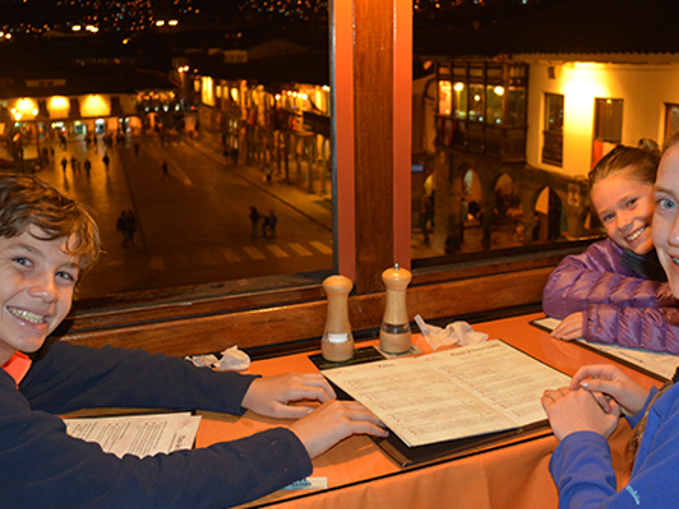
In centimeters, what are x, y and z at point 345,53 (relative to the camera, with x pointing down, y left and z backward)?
(-55, -2, -179)

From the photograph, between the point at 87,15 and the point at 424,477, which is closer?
the point at 424,477

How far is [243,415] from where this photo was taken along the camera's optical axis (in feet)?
4.57

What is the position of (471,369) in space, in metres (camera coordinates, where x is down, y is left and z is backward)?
(0.27, -0.31, -1.53)

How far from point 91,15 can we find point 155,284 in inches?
582

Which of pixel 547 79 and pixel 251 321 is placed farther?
pixel 547 79

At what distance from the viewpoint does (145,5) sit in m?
21.7

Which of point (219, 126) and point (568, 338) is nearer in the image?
point (568, 338)

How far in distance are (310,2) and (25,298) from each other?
1627cm

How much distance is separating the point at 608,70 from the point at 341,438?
584 inches

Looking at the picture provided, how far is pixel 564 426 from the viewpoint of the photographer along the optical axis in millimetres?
1125

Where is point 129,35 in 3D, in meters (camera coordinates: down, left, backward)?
(-7.42, 7.09, -22.32)

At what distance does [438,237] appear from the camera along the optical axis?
29540 mm

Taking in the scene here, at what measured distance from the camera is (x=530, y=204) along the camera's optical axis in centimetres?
2127

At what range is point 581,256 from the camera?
2.04 meters

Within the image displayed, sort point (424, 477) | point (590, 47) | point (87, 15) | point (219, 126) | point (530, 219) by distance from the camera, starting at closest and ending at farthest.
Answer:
point (424, 477)
point (590, 47)
point (87, 15)
point (530, 219)
point (219, 126)

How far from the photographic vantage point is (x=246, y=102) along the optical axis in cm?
3108

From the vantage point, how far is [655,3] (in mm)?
12926

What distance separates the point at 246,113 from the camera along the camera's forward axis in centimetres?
3402

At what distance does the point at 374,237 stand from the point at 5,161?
2174 cm

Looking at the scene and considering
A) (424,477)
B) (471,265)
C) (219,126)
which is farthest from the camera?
(219,126)

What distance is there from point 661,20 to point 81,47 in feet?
57.2

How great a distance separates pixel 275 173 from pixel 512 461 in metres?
42.0
